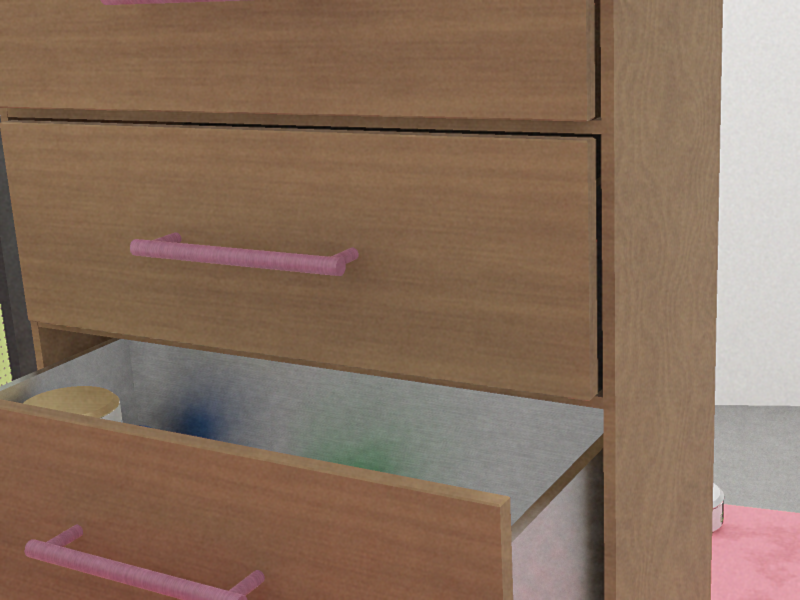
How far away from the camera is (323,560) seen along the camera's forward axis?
663 millimetres

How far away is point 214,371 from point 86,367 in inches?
3.98

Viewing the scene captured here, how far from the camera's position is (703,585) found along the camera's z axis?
35.99 inches

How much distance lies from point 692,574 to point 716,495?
1.173 feet

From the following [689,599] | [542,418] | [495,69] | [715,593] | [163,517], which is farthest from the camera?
[715,593]

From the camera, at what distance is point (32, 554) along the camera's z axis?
73.2 cm

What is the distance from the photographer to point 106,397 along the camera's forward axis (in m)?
0.883

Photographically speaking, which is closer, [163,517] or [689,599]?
[163,517]

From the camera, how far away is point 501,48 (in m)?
0.660

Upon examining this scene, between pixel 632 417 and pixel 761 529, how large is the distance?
569mm

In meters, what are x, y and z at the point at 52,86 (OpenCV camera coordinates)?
(-0.240, -0.147, 0.834)

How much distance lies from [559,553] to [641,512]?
104 mm

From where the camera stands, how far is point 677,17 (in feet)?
2.393

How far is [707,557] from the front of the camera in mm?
917

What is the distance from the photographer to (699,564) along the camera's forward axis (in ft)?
2.946

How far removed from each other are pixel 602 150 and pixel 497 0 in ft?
0.325

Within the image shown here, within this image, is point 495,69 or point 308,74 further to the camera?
point 308,74

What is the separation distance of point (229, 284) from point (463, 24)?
0.807 feet

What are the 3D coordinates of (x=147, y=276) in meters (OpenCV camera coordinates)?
(-0.175, -0.016, 0.838)

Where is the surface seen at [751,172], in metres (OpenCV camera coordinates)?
(1.032, -0.374, 3.548)

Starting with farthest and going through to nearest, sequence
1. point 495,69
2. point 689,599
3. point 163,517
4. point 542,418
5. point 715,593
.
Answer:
1. point 715,593
2. point 689,599
3. point 542,418
4. point 163,517
5. point 495,69

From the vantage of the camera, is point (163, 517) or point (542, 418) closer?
point (163, 517)

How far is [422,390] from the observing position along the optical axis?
2.826 ft
